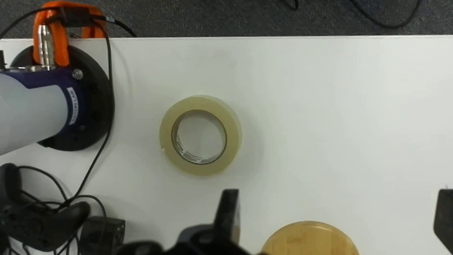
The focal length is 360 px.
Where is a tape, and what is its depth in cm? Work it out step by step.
Position in the image: (197, 165)
Opposite edges: (159, 135), (241, 135)
Span in the image = 241 - 159 = 82 px
Real span: about 11.9 cm
Distance = focal length * real span / span in the image = 360 * 11.9 / 82 = 52.2 cm
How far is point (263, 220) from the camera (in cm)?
57.3
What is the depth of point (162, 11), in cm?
122.3
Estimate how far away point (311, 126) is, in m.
0.517
